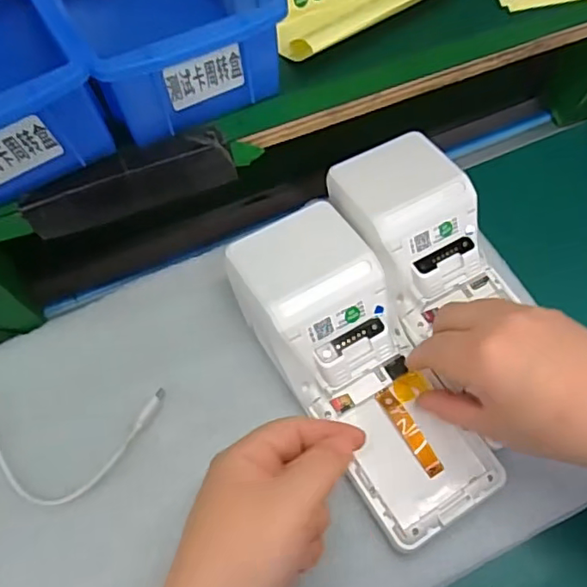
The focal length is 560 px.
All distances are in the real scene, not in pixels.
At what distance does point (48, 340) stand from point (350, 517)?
21.7 centimetres

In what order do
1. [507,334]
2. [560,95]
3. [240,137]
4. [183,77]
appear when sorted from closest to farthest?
[507,334] < [183,77] < [240,137] < [560,95]

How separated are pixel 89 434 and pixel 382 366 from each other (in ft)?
0.580

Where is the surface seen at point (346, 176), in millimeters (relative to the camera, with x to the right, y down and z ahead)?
(37, -71, 363)

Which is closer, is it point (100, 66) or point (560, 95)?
point (100, 66)

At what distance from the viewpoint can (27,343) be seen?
367mm

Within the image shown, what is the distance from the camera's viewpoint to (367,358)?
323mm

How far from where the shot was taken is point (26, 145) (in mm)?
278

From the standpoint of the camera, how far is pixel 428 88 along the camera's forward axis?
345 mm

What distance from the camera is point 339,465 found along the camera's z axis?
10.03 inches

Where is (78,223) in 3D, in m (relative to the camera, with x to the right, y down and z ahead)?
(-0.109, -0.033, 0.314)

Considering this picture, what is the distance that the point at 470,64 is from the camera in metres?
0.347

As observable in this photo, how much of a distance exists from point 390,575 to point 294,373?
5.02 inches

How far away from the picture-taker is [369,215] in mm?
339

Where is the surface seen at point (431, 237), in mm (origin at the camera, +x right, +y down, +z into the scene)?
(88, -32, 345)

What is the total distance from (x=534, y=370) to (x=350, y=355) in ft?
0.356

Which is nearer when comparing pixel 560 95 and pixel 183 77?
pixel 183 77

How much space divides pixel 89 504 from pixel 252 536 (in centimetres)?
14.0

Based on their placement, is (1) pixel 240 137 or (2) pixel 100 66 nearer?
(2) pixel 100 66

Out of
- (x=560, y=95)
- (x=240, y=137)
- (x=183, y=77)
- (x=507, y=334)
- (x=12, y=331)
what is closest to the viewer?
(x=507, y=334)

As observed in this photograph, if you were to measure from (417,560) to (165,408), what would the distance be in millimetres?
175

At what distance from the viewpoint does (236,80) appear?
306 mm

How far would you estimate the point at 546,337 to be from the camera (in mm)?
253
